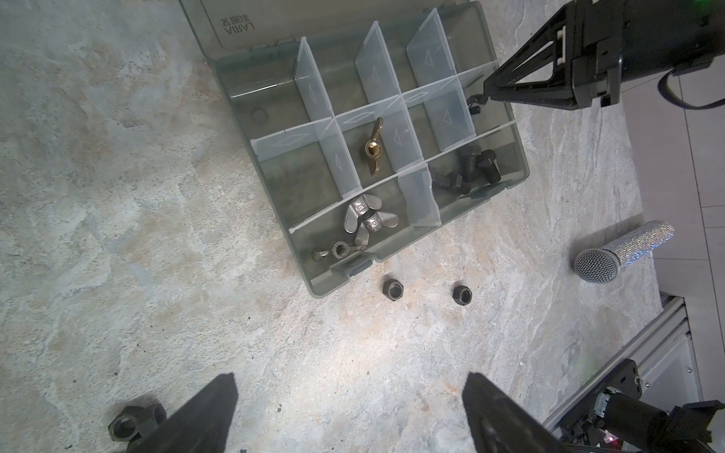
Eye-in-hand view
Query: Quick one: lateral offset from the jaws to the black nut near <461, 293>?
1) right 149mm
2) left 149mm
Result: 1
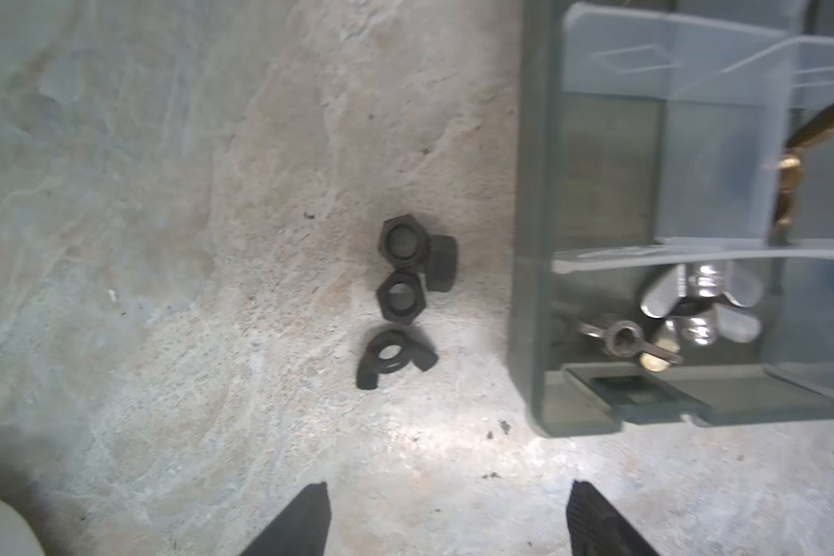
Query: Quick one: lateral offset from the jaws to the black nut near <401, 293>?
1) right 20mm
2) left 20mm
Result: 2
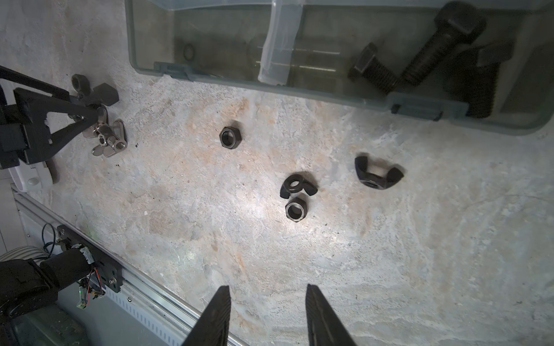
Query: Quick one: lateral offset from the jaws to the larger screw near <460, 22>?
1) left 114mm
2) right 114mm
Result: 2
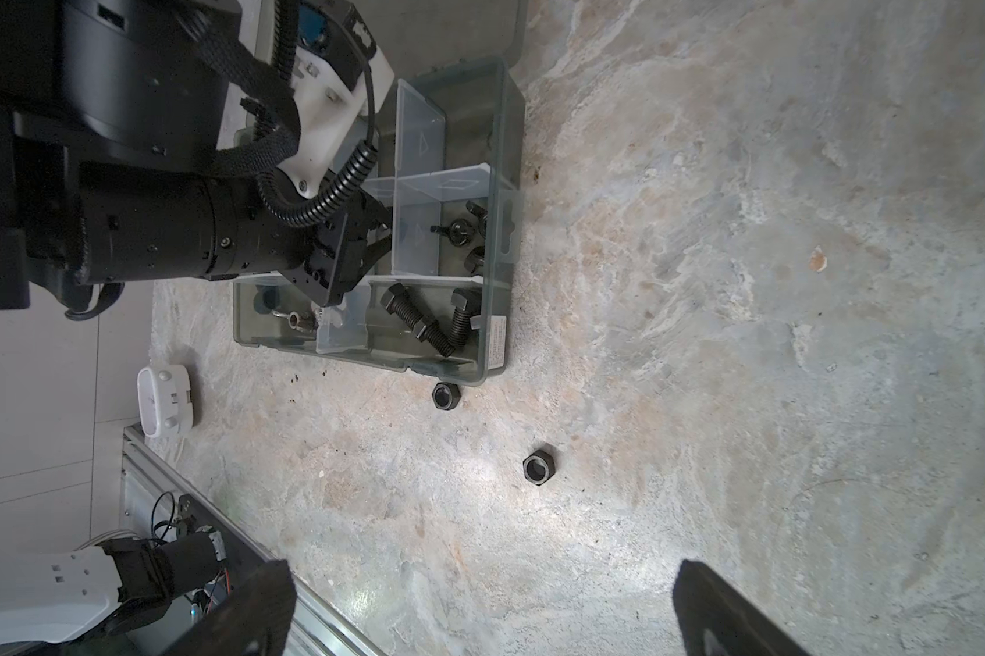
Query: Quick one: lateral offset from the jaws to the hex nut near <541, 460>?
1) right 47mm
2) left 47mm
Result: 1
